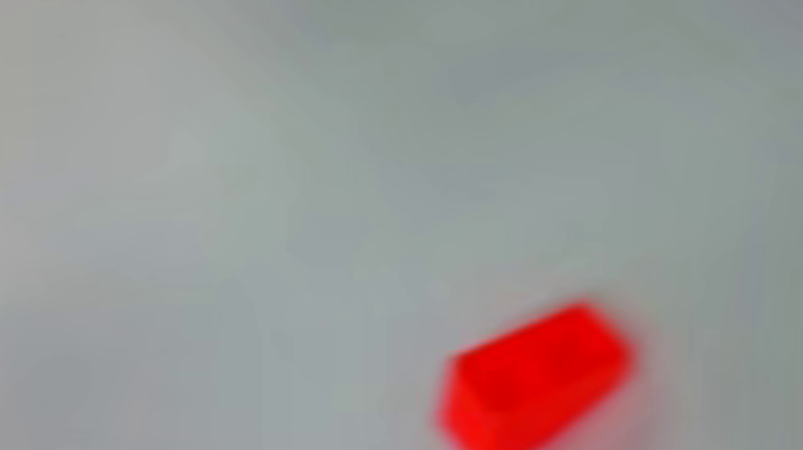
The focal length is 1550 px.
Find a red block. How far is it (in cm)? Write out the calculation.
Position in the image: (516, 389)
Endpoints: (446, 428), (624, 339)
Apparent size = sqrt((624 - 446)^2 + (428 - 339)^2) = 199 px
True size ≈ 3.9 cm
Depth = focal length * true size / apparent size = 1550 * 3.9 / 199 = 30.4 cm
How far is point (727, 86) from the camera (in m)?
0.32
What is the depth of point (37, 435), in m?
0.33
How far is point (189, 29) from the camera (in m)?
0.36
